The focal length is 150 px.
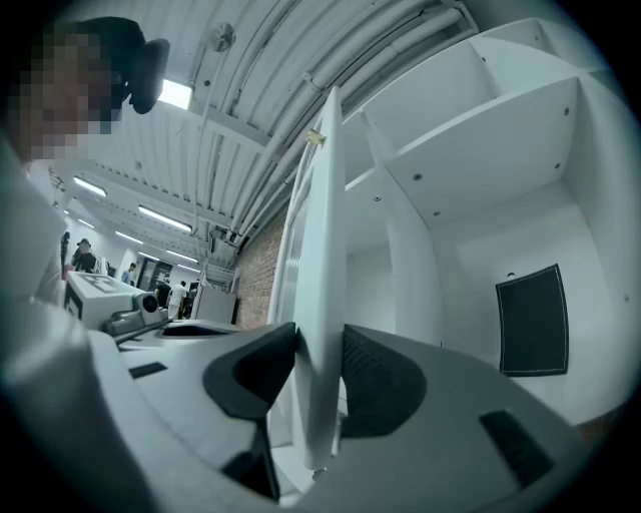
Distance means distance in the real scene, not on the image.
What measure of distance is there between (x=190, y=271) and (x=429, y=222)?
20.209 feet

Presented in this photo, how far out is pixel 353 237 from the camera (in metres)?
0.42

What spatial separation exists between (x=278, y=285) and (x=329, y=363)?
0.832ft

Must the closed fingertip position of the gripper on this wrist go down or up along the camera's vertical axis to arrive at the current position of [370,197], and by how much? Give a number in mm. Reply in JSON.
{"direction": "up", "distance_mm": 160}

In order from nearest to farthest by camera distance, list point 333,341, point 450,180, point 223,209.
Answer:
point 333,341 → point 450,180 → point 223,209

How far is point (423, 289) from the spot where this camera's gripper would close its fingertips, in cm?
17.8

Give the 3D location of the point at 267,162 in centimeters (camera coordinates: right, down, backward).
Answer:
(-45.7, -78.9, -116.5)

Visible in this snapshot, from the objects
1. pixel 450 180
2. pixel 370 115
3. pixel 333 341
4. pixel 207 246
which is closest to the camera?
pixel 333 341

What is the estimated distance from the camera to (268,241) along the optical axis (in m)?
1.67

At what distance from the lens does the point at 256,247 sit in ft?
6.85

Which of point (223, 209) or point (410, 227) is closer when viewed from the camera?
point (410, 227)

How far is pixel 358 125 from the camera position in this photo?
0.38 m

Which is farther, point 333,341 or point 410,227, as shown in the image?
point 410,227

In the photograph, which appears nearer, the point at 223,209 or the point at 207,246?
the point at 223,209

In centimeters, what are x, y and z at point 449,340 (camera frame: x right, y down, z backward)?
(26.7, 18.0, -23.2)

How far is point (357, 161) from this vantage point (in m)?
0.50

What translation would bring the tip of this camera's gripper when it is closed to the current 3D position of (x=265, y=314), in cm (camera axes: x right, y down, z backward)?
(-43.3, 43.7, -102.9)

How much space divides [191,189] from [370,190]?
9.663ft

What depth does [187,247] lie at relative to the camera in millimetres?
4006

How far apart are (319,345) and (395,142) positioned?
58.3 cm

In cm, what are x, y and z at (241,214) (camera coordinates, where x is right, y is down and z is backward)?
(-108.2, -53.1, -191.6)

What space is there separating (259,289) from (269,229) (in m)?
0.75

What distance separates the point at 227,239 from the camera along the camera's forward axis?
108.12 inches

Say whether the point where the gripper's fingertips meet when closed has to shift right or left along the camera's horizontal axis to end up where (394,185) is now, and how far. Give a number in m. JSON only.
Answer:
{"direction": "right", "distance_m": 0.122}

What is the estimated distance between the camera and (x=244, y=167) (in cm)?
163.0

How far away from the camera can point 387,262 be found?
16.09 inches

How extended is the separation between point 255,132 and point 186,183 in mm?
1644
